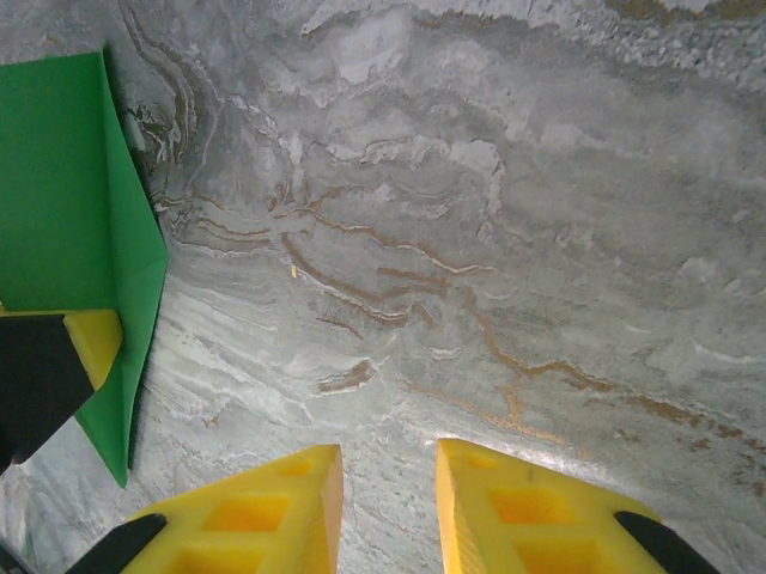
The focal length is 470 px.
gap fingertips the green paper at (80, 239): 0.19 m
